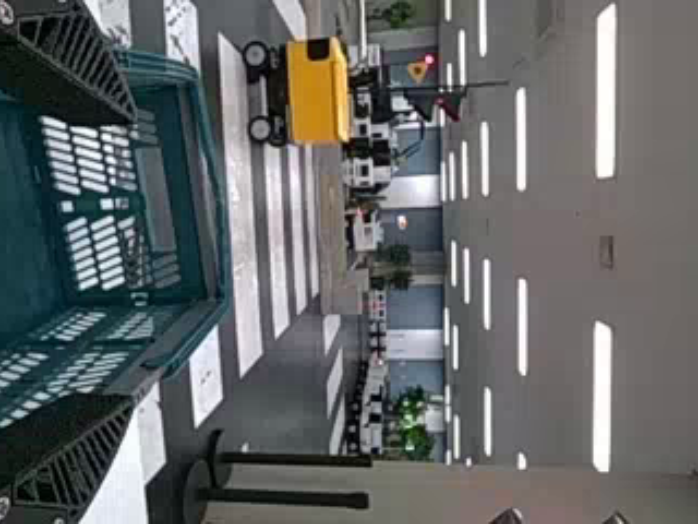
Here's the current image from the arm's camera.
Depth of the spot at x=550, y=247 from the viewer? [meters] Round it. About 5.1 m
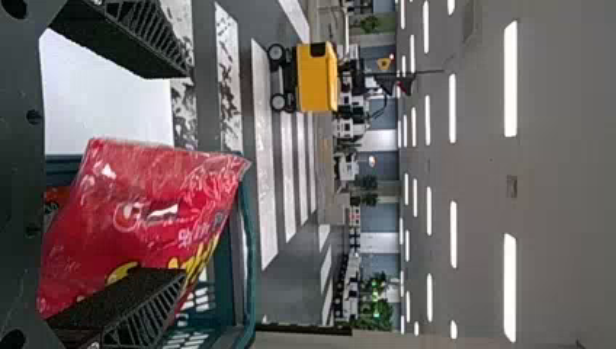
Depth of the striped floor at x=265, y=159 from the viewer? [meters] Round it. About 3.3 m
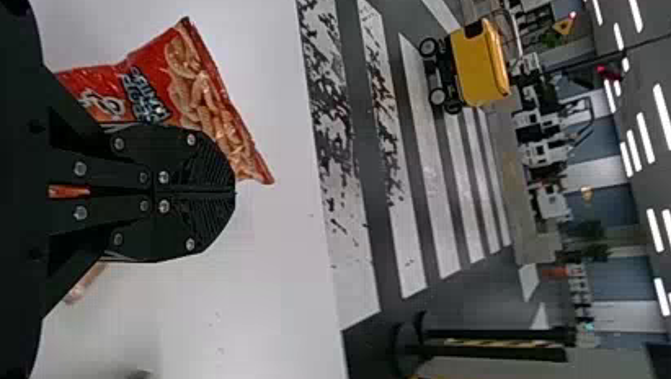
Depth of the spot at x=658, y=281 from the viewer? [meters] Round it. About 9.8 m
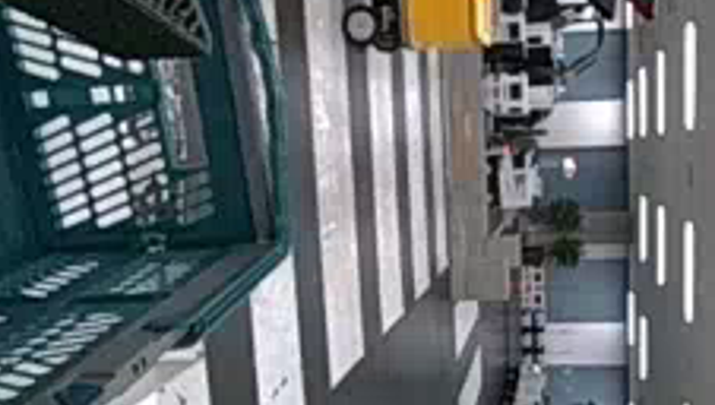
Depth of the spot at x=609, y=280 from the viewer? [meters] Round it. About 13.1 m
